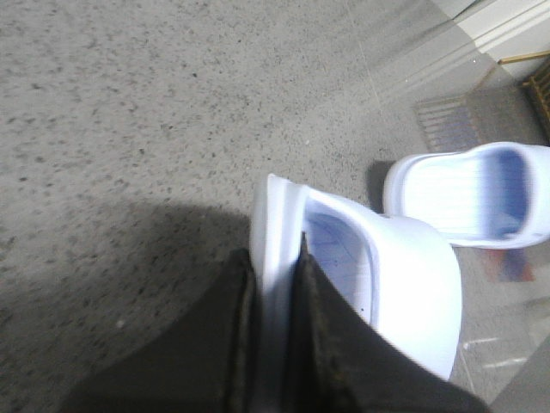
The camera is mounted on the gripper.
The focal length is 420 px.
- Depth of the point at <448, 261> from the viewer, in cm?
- 17.9 centimeters
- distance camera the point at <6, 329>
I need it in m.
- 0.145 meters
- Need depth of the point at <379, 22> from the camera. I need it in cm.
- 55.6 centimeters
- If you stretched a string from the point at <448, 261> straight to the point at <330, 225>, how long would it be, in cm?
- 5.6 centimeters
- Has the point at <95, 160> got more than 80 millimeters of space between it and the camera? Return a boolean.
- true
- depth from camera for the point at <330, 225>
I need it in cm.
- 16.4 centimeters
